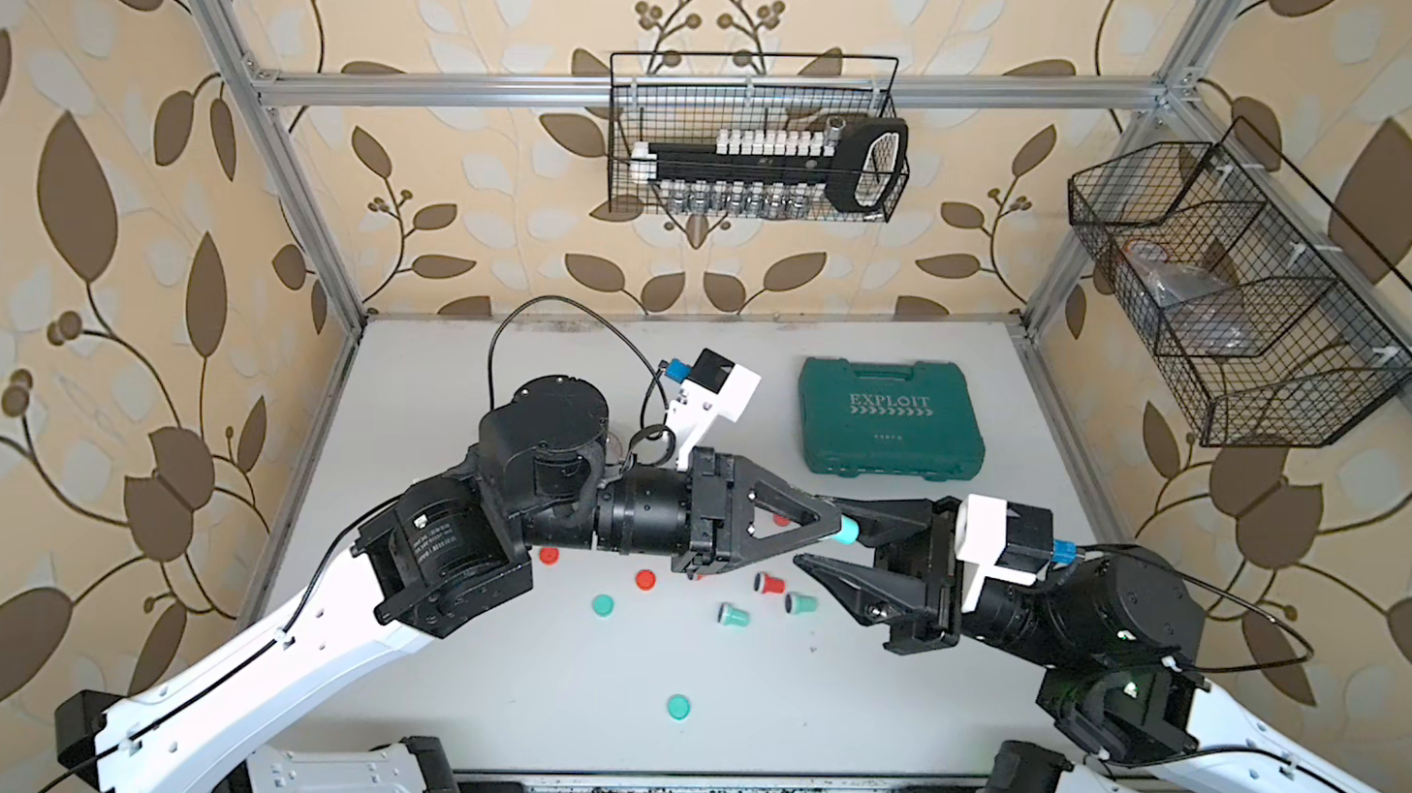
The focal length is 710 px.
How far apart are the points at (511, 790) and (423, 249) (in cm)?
78.9
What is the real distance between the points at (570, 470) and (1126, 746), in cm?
42.1
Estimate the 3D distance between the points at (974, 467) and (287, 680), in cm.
88.8
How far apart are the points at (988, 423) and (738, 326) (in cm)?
42.2
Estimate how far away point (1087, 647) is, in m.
0.447
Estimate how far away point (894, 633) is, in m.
0.490
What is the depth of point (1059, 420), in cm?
112.0
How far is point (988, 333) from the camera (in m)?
1.218
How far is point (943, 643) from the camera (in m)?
0.446
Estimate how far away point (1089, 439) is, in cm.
112.7
